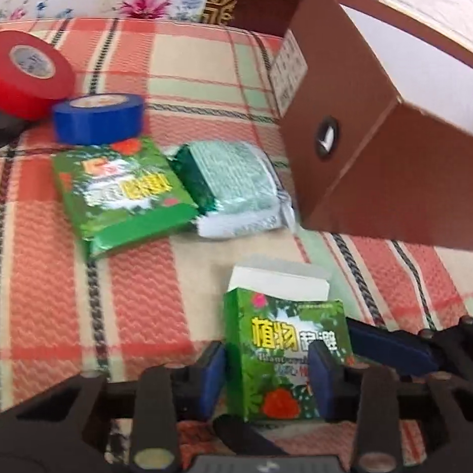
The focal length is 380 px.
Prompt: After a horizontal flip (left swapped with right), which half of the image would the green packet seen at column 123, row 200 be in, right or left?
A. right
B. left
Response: A. right

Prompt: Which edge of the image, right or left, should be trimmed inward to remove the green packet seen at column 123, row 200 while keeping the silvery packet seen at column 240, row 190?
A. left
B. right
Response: A. left

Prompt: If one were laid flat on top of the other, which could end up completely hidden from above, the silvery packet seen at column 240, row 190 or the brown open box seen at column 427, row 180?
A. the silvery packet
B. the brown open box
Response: A. the silvery packet

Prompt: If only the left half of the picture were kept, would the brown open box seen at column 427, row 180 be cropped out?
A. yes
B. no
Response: A. yes

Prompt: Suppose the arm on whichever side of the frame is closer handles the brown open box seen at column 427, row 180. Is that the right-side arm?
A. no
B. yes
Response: B. yes

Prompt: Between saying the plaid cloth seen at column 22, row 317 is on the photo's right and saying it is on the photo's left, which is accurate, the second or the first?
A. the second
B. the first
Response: A. the second

